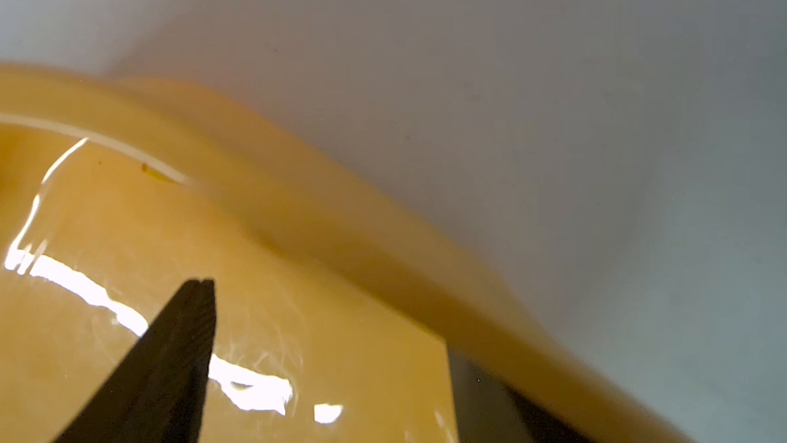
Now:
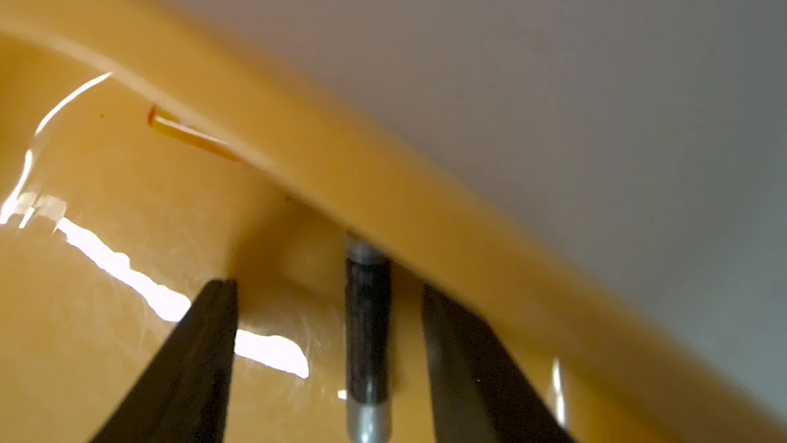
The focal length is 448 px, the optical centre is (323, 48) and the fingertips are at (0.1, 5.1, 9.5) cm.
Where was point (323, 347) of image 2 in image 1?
[296, 361]
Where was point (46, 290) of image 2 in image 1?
[49, 319]
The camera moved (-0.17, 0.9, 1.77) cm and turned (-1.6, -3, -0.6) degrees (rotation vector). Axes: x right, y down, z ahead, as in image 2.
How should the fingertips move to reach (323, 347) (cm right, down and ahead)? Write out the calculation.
Same point in image 1: (296, 361)
Lens distortion: small
Without the rotation = (296, 361) rotated by (1.6, 3, 0.6) degrees = (317, 342)
Parallax in x = 317 - 323 = -6 px, too small to triangulate
Depth by eye ≈ 10.0 cm
Right of the camera ≈ 0.0 cm
Down from the camera ≈ 6.2 cm
From the fingertips = (right, down, depth) - fingertips = (0.0, 6.2, 10.0) - (0.1, 5.1, 9.5) = (-0.1, 1.1, 0.5) cm
If I closed now, would that point be between the fingertips? maybe
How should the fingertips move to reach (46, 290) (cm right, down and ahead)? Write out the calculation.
Same point in image 1: (49, 319)
Lens distortion: small
Without the rotation = (49, 319) rotated by (1.6, 3, 0.6) degrees = (82, 292)
Parallax in x = 82 - 46 = 36 px
Pixels from centre = 82 - 323 = -241 px
Depth = (focal length × move right - pixels from centre × move ahead) / parallax = (448 × (-0.17) - (-241) × 1.77) / 36 = (-76.16 - (-426.57)) / 36 = 350.41 / 36 = 9.7 cm
Right of the camera ≈ -6.1 cm
Down from the camera ≈ 4.9 cm
From the fingertips = (right, down, depth) - fingertips = (-6.1, 4.9, 9.7) - (0.1, 5.1, 9.5) = (-6.2, -0.2, 0.2) cm
If I closed now, would that point be between the fingertips? no
